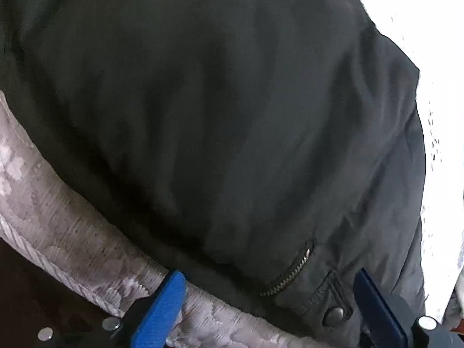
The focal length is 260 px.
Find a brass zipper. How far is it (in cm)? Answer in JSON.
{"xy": [300, 263], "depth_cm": 15.3}
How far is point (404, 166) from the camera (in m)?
0.222
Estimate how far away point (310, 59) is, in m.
0.124
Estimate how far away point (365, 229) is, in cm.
19.2
